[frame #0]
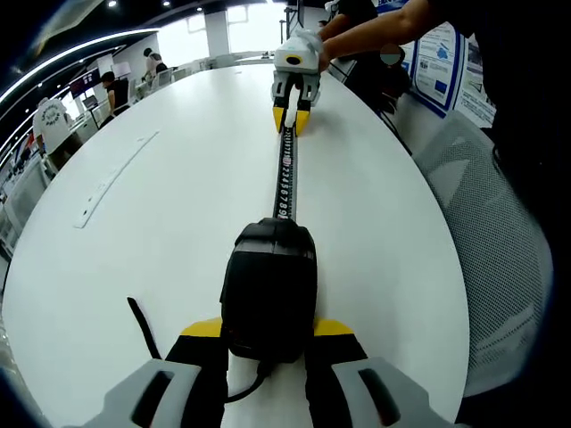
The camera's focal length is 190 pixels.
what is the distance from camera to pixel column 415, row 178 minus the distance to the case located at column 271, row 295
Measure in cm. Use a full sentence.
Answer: The additional distance from the camera to pixel column 415, row 178, beyond the case located at column 271, row 295, is 18.0cm.
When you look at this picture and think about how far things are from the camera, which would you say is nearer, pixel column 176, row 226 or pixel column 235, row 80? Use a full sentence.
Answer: For pixel column 176, row 226 versus pixel column 235, row 80, closer to the camera is pixel column 176, row 226.
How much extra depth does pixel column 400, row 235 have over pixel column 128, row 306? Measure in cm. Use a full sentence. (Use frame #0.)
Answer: The extra depth of pixel column 400, row 235 over pixel column 128, row 306 is 5.1cm.
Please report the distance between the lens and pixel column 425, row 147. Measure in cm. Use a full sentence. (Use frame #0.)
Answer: From the lens, pixel column 425, row 147 is about 26.9cm away.
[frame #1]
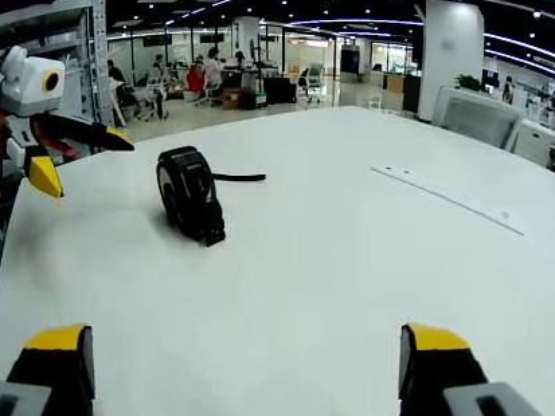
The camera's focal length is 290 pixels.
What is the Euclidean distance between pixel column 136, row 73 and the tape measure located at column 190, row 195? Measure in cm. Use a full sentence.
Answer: The real-world distance between pixel column 136, row 73 and the tape measure located at column 190, row 195 is approximately 626.6cm.
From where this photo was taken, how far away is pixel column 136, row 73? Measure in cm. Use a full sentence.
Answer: The estimated depth of pixel column 136, row 73 from the camera is 503.7cm.
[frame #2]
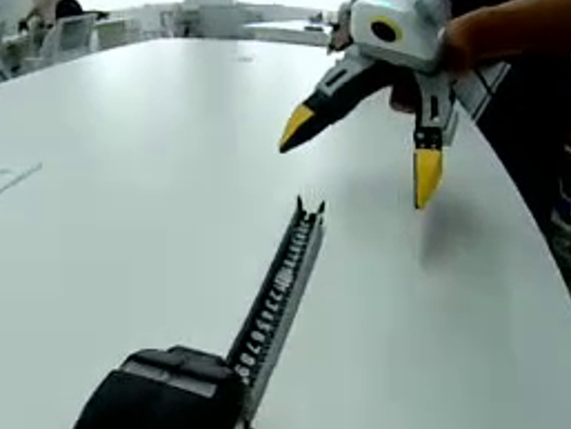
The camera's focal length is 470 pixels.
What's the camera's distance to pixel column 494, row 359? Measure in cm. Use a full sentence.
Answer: The camera is separated from pixel column 494, row 359 by 28.2cm.
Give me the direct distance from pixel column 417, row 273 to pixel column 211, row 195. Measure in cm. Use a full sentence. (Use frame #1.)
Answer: distance from pixel column 417, row 273 to pixel column 211, row 195 is roughly 21.8cm
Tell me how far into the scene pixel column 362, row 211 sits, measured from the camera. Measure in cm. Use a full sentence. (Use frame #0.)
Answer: The z-distance from the camera to pixel column 362, row 211 is 20.7cm.
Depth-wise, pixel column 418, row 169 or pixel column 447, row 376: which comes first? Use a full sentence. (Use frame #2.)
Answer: Of pixel column 418, row 169 and pixel column 447, row 376, the lower depth value goes to pixel column 447, row 376.
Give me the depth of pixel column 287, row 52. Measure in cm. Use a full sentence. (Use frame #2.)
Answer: In camera coordinates, pixel column 287, row 52 has a depth of 158.5cm.
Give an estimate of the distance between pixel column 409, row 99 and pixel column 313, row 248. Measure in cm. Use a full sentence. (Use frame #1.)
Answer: A string stretched from pixel column 409, row 99 to pixel column 313, row 248 would measure 586.9cm.
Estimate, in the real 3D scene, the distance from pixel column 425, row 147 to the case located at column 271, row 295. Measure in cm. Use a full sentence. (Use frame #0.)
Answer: The straight-line distance between pixel column 425, row 147 and the case located at column 271, row 295 is 40.5cm.
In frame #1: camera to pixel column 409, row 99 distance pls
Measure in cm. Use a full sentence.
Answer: The camera sees pixel column 409, row 99 at a depth of 503.6cm.
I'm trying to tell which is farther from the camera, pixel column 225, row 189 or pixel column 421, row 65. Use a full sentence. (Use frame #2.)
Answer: From the camera's viewpoint, the farther of pixel column 225, row 189 and pixel column 421, row 65 is pixel column 225, row 189.
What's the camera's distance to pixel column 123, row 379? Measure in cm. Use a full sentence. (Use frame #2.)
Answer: Pixel column 123, row 379 sits 12.6cm from the camera.
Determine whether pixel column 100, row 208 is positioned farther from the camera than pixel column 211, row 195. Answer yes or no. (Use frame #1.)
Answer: Yes.
